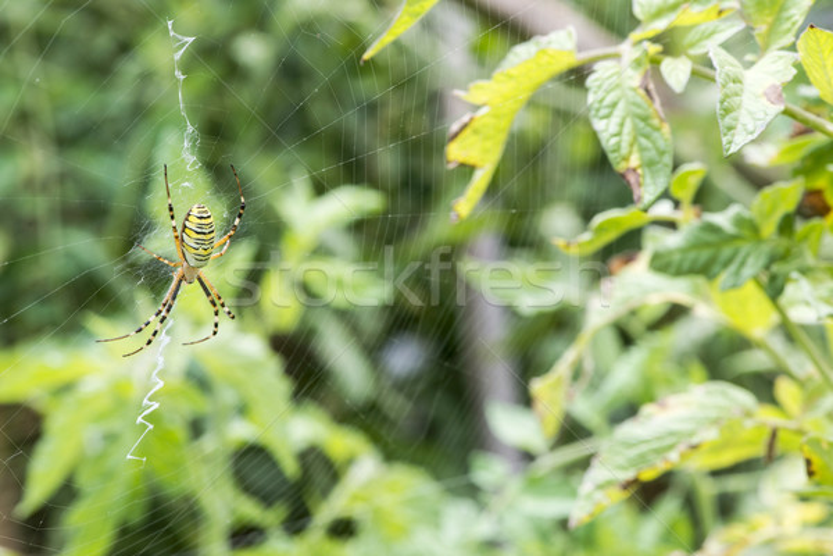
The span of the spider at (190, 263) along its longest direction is 1.7 in.
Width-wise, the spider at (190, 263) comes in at 1.0 in.
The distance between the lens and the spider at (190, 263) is 9.9 in.
